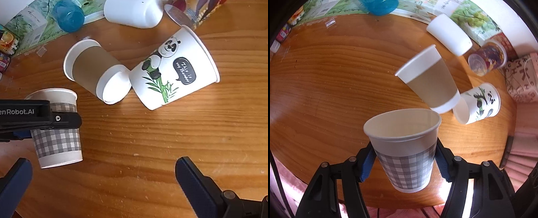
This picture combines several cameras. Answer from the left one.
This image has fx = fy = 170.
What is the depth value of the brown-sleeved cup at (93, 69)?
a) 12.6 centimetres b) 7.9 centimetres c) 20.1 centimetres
c
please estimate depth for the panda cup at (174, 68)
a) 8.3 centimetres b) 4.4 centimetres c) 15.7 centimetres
c
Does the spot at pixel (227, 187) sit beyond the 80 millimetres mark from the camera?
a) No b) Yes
b
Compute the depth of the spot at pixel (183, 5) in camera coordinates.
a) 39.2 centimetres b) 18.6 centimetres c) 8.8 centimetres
b
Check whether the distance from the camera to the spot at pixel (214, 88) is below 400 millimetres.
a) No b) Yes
b
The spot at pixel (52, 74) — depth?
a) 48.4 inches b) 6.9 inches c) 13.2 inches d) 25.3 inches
c
